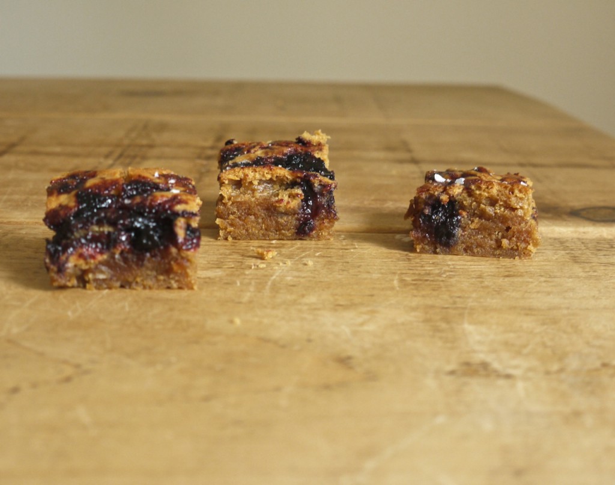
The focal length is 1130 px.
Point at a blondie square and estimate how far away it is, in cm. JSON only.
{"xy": [122, 229], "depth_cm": 33.5}
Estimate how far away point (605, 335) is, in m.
0.32
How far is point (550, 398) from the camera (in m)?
0.29
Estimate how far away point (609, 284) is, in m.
0.35
